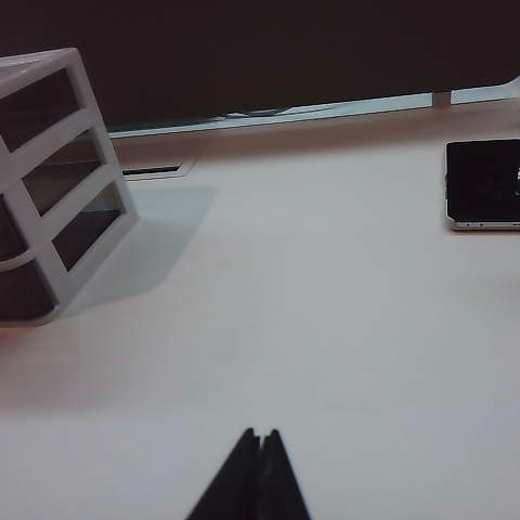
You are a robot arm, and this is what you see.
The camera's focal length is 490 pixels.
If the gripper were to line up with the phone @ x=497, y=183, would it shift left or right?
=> Right
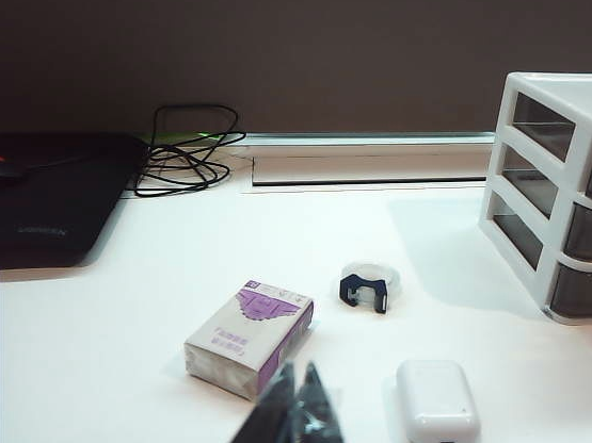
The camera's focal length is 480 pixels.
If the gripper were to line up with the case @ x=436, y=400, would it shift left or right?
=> Right
